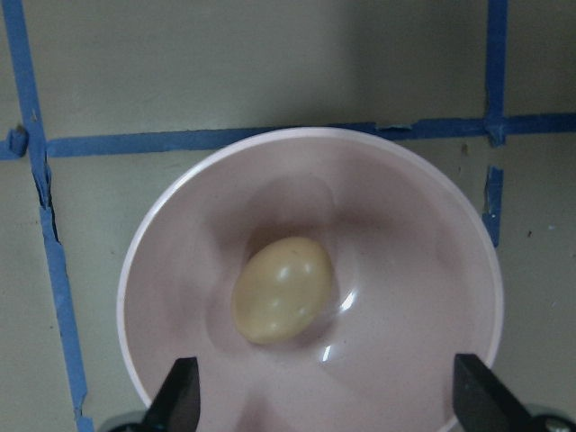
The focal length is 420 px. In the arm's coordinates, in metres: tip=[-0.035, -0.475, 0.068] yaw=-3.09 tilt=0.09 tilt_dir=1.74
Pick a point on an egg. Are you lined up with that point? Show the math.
Egg: at (283, 287)
Spot straight below the gripper: (315, 322)
Offset right in the image ~ -0.015 m
Offset up in the image ~ 0.019 m
Image right, in the arm's axes = (cos(yaw), sin(yaw)) = (cos(-3.09), sin(-3.09)) = (-0.999, -0.052)
Image up, in the arm's axes = (-sin(yaw), cos(yaw)) = (0.052, -0.999)
Move = offset right * image right + offset up * image up = -0.015 * (-0.999, -0.052) + 0.019 * (0.052, -0.999) = (0.016, -0.018) m
Goal = tip + move = (-0.035, -0.475) + (0.016, -0.018) = (-0.019, -0.493) m
Length of the move = sqrt(0.016**2 + (-0.018)**2) = 0.024 m
Lined up (within 0.02 m)? 0.024 >= 0.02, so no
